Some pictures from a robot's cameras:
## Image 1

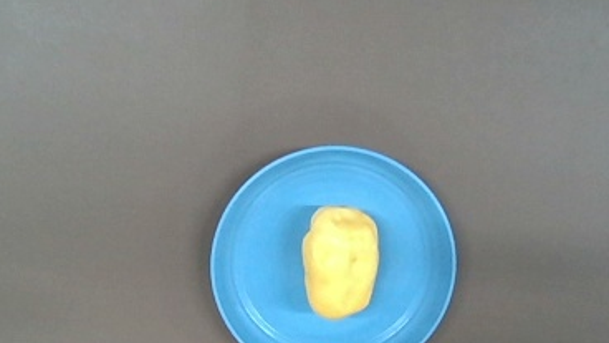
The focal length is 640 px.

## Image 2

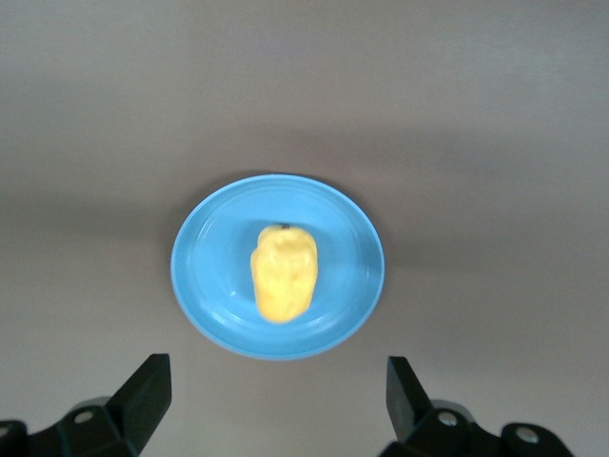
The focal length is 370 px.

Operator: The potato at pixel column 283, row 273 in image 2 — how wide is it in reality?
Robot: 5.6 cm
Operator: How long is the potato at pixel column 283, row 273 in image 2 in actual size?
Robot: 8.4 cm
